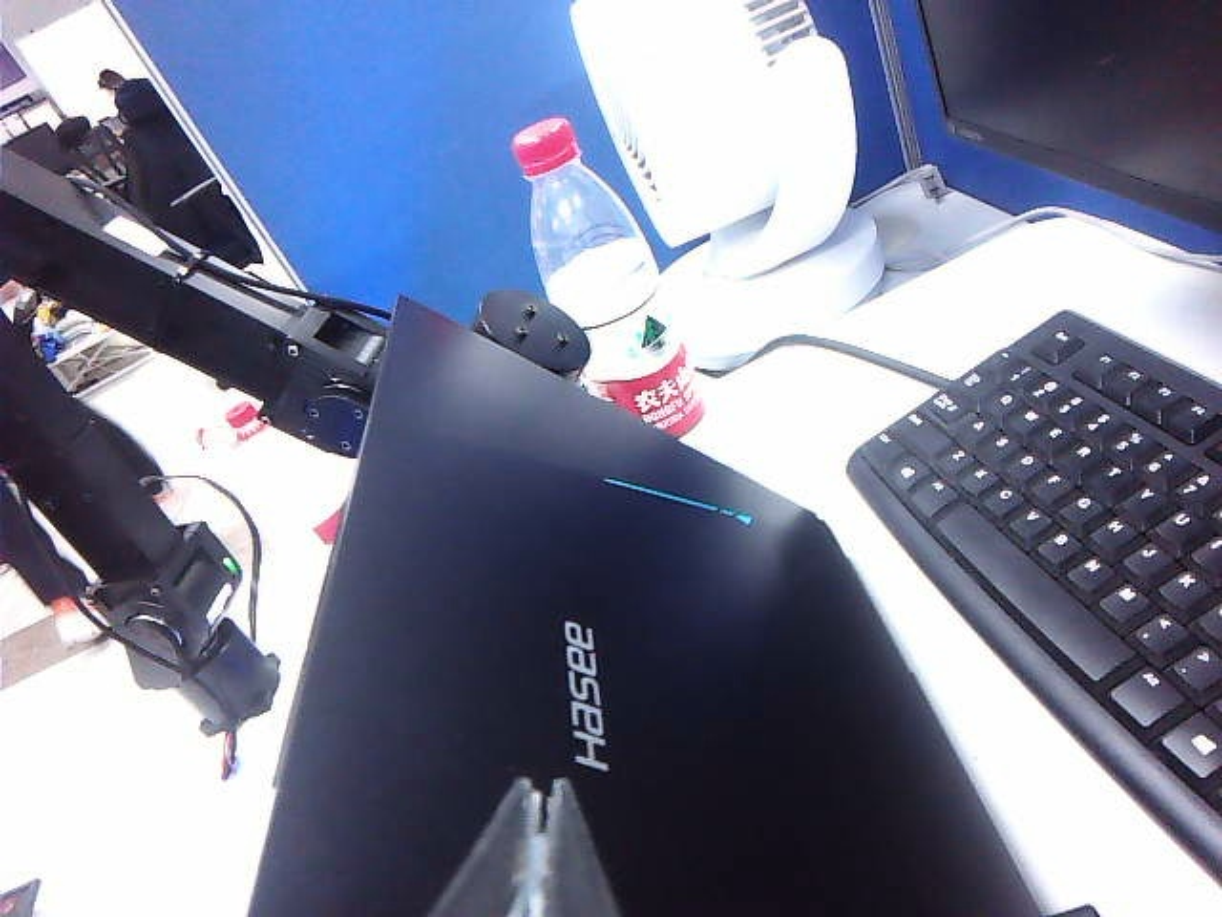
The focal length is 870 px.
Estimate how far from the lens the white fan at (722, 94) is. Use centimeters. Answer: 60.6
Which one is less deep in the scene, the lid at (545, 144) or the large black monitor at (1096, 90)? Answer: large black monitor
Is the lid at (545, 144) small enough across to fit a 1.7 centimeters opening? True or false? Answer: False
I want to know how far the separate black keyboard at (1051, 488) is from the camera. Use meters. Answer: 0.385
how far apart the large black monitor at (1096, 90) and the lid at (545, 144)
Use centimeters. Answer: 24.0
